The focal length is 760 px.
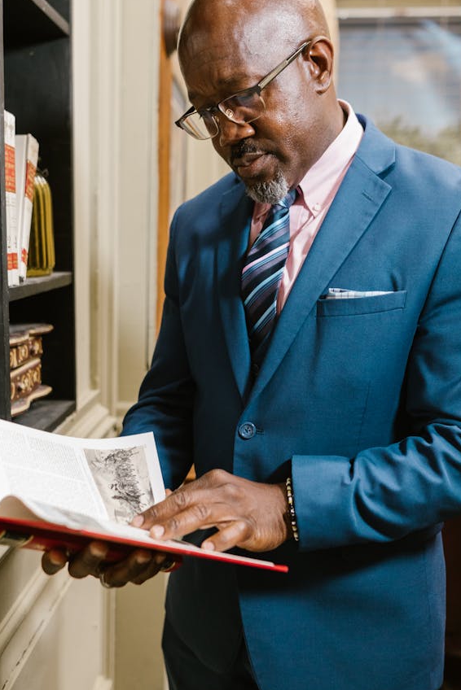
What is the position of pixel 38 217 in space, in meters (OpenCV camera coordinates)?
(-0.35, -0.23, 1.38)

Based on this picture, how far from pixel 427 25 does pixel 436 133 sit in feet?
1.52

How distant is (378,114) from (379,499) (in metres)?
2.77

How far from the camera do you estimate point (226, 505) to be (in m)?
0.92

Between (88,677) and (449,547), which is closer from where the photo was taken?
(88,677)

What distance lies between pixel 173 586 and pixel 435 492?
0.51 meters

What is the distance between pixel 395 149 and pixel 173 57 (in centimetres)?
148

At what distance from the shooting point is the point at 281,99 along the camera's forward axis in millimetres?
1054

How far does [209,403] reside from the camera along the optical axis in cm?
116

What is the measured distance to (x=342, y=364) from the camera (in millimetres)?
1014

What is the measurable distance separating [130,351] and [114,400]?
14cm

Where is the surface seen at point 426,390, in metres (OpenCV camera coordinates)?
(0.26, 0.06, 0.98)

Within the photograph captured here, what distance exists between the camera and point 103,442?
1048 mm

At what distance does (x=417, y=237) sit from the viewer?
3.27ft

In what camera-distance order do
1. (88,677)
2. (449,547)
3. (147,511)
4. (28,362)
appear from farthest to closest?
(449,547), (88,677), (28,362), (147,511)

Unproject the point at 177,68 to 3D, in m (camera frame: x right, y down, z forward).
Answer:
(-0.17, -0.87, 2.39)

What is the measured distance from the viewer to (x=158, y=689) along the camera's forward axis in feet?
6.64

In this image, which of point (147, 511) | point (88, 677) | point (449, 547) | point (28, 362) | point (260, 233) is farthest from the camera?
point (449, 547)

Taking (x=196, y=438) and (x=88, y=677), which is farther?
(x=88, y=677)

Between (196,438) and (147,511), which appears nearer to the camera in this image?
(147,511)

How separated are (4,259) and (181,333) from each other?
35 cm

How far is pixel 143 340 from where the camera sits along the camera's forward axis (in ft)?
6.50

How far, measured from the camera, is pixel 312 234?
1.13 metres
